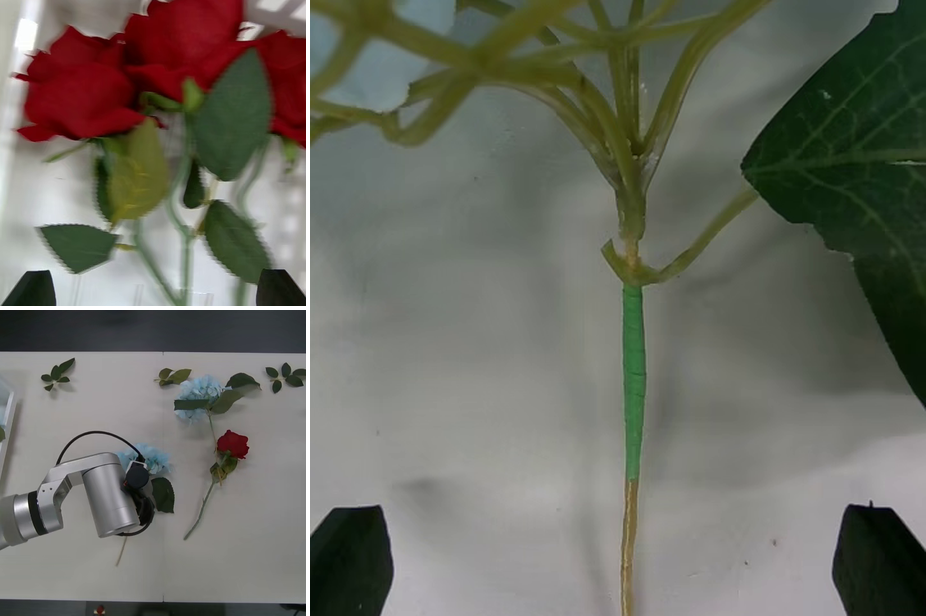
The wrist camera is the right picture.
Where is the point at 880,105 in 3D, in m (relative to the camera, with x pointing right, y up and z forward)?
(0.050, 0.038, 0.092)

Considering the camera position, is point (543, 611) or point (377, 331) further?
point (543, 611)

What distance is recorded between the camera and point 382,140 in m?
0.092

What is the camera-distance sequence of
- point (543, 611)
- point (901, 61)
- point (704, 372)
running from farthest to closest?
point (543, 611), point (704, 372), point (901, 61)

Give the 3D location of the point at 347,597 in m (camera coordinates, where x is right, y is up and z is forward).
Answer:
(-0.047, -0.050, 0.090)

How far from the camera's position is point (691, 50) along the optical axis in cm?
9.2

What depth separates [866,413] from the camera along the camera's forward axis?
12.0 cm

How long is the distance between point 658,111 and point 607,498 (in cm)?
8.9

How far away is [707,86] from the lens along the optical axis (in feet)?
0.302

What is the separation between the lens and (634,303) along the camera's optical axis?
10.6 cm

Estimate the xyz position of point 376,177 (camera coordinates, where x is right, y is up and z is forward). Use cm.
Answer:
(-4.6, 2.5, 9.4)

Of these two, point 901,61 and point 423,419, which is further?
point 423,419

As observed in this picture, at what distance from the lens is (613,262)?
10.3 cm

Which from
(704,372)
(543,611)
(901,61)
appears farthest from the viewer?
(543,611)

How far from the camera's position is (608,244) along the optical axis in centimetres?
10.0

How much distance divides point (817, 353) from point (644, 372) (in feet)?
0.128

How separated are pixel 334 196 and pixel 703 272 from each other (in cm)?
7.5

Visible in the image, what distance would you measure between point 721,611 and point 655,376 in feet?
0.240

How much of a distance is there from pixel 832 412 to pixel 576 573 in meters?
0.075

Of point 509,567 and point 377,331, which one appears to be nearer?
point 377,331

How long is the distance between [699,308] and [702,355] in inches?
0.43

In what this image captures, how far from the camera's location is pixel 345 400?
111 millimetres

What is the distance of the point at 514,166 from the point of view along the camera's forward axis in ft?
0.313
